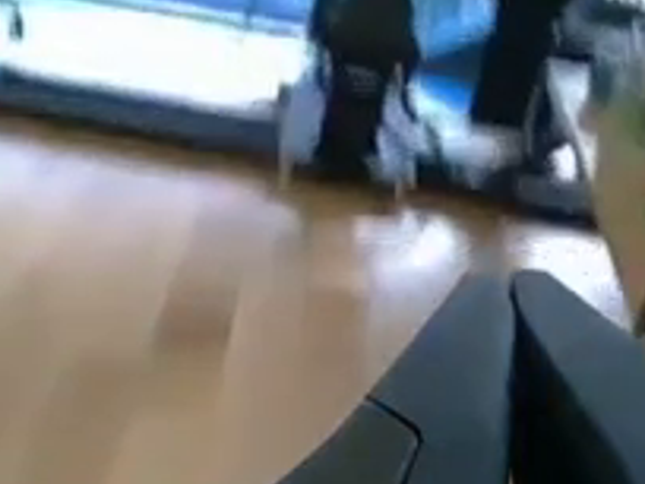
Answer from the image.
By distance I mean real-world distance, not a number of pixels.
What's the straight distance from the spot at pixel (491, 365) over to the spot at pixel (605, 340)? No need to be exact.
=> approx 11 millimetres
The spot at pixel (491, 365) vs the spot at pixel (264, 131): is the first one nearer the camera? Answer yes or no.
=> Yes.
I'd like to know how much farther the spot at pixel (602, 86) is than the spot at pixel (605, 340) from where the camera is. No need to be exact.
=> Estimated 692 millimetres.
The spot at pixel (150, 289) is how far from the spot at pixel (513, 80)? No need to be exact.
=> roughly 756 millimetres
I want the one farther from the camera, the spot at pixel (513, 80) or the spot at pixel (150, 289).
=> The more distant is the spot at pixel (513, 80).
